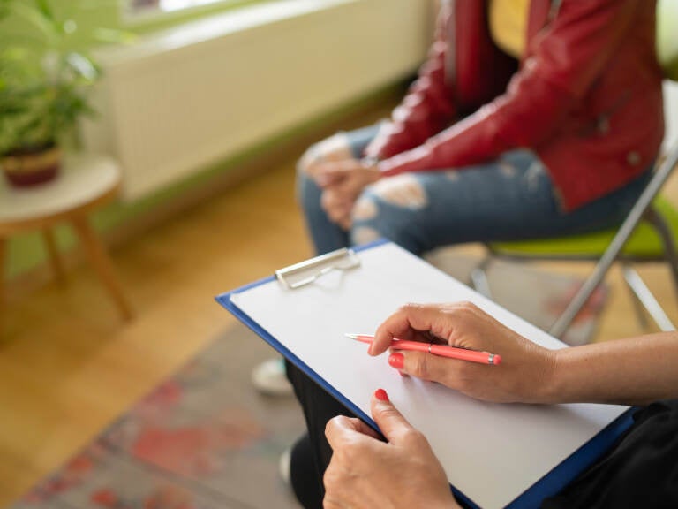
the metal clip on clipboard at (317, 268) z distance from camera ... 102.9 cm
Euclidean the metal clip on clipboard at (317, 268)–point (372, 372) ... 15.7 cm
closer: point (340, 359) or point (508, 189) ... Point (340, 359)
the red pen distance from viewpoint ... 89.0 cm
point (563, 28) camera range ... 128.1 cm
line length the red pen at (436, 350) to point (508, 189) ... 49.0 cm
